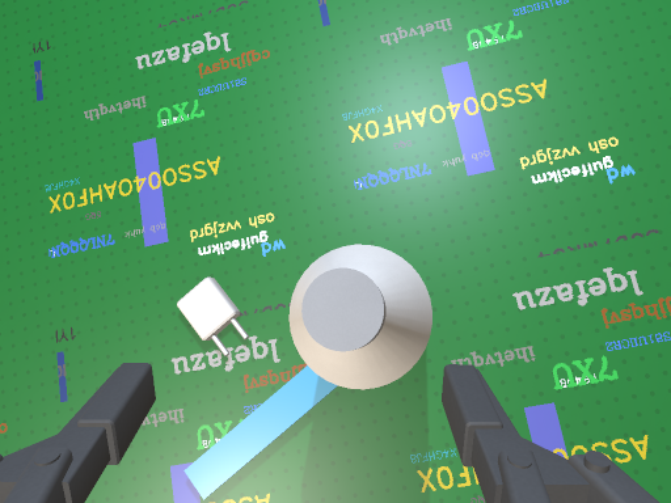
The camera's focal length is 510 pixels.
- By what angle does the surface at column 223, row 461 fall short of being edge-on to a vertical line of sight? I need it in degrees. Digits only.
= 90
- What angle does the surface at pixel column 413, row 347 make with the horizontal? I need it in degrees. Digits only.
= 62
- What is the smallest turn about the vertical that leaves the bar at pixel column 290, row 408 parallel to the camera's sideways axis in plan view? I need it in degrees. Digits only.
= 40
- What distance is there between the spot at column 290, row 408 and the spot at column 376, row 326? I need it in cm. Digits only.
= 20.2
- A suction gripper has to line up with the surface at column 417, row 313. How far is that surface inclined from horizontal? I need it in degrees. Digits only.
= 61
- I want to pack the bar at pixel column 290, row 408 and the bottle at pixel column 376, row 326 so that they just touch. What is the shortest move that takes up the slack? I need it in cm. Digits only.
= 0.6
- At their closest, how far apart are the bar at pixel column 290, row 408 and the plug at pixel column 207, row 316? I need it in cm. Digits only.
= 4.5
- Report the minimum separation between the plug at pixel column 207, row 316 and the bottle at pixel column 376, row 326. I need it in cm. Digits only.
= 6.2
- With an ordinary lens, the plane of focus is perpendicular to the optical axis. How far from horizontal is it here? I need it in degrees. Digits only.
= 13
